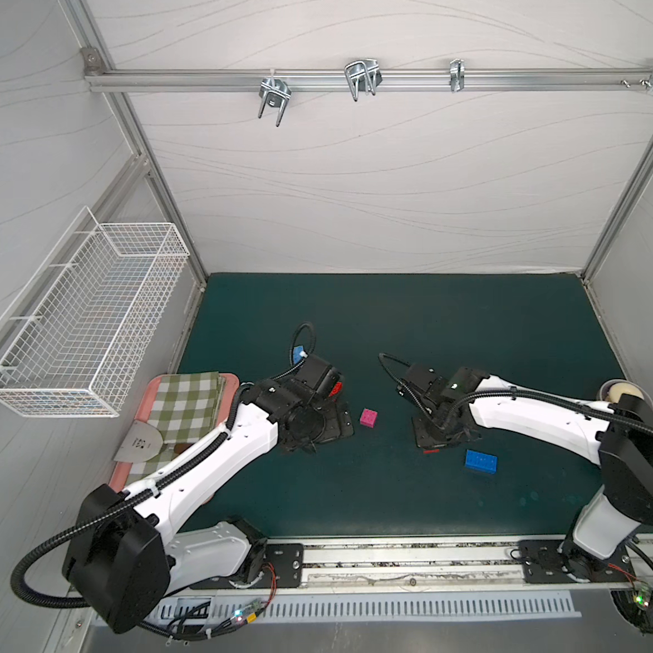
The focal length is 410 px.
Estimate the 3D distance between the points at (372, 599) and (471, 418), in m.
0.40
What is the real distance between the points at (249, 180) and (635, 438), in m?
0.96
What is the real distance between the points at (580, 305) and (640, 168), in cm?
38.9
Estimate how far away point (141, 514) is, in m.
0.41
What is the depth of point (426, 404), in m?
0.66
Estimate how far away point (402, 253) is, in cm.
123.4
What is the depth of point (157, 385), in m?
0.98
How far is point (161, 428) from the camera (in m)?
0.91
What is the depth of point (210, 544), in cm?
56.3
